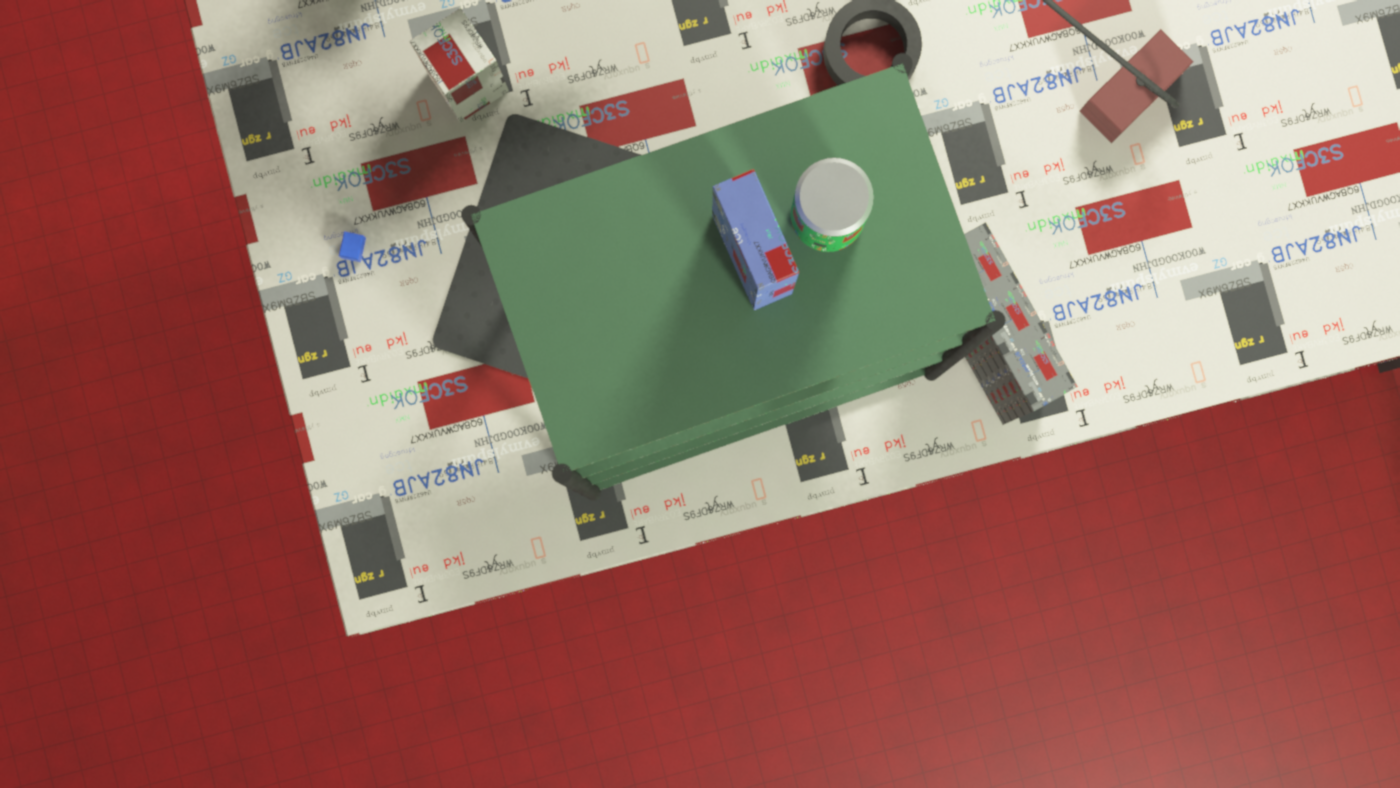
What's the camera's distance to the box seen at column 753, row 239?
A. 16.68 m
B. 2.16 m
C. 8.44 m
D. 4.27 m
B

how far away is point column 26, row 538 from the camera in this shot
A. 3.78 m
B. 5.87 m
A

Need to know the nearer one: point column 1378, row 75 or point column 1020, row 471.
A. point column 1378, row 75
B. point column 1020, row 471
A

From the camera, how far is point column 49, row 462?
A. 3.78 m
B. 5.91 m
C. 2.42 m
A

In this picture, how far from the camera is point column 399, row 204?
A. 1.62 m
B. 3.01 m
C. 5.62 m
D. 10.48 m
B

